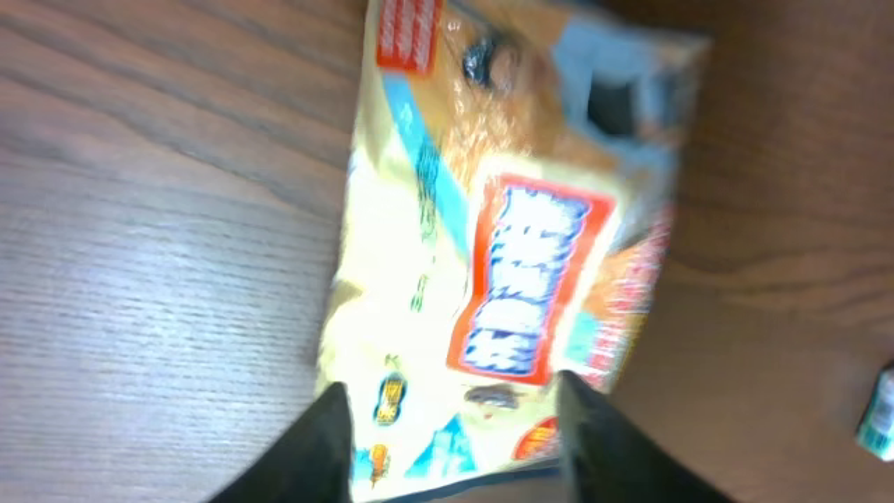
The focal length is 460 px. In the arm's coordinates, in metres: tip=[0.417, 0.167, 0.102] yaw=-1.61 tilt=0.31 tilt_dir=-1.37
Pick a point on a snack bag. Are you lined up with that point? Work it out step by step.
Snack bag: at (525, 97)
Spot straight below the gripper: (378, 271)
Gap right in the image ≈ 0.045 m
Gap up in the image ≈ 0.062 m
Image right, in the arm's axes = (cos(yaw), sin(yaw)) = (cos(-1.61), sin(-1.61)) = (-0.039, -0.999)
Image up, in the arm's axes = (-sin(yaw), cos(yaw)) = (0.999, -0.039)
Move = gap right × image right + gap up × image up = 0.045 × (-0.039, -0.999) + 0.062 × (0.999, -0.039) = (0.060, -0.047) m
New position = tip + move = (0.417, 0.167) + (0.060, -0.047) = (0.477, 0.120) m
Distance to move = √(0.060² + (-0.047)²) = 0.076 m
Lined up (within 0.02 m)? 0.076 ≥ 0.02, so no
